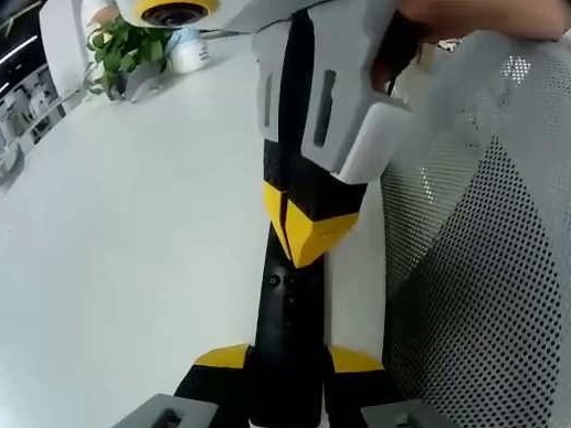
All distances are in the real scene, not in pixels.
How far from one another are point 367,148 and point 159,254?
16.5 cm

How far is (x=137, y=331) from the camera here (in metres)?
0.12

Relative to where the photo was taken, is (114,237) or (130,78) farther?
(130,78)

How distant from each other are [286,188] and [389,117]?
0.07 meters

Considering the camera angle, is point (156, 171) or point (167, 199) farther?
point (156, 171)

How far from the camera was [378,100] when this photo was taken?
58 mm

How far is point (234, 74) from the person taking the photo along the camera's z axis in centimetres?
45.1

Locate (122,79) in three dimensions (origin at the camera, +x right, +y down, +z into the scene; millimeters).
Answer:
(-419, -354, 413)

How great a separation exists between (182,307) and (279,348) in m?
0.07

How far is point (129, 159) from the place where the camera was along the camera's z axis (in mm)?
255

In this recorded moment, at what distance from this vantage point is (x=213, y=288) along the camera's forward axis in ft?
0.47

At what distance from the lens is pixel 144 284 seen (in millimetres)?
146

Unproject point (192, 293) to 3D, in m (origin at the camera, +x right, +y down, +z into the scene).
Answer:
(-0.063, 0.053, 0.142)

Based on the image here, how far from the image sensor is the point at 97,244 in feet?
0.56

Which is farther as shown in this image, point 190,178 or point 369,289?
point 190,178

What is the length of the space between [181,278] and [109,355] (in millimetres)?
87

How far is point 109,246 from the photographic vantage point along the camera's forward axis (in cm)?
16.9

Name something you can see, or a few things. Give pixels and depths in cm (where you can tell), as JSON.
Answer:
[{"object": "white table", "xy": [113, 278], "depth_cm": 14.8}, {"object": "potted plant", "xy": [126, 52]}, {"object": "white bottle", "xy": [184, 52], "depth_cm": 45.9}, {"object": "black remote control", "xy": [286, 328], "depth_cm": 11.6}]
